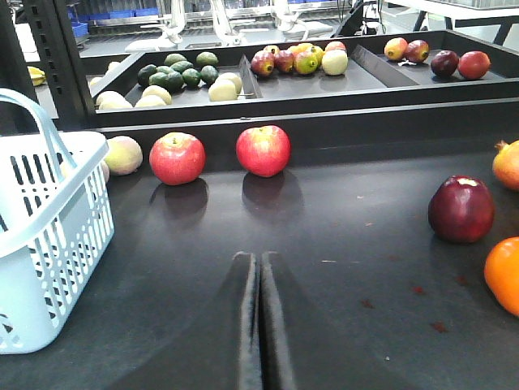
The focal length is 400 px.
Distance of the orange located at (501, 264) from the gripper fingertips? Answer in a sentence. -> The distance separating the orange located at (501, 264) from the fingertips is 15.6 in.
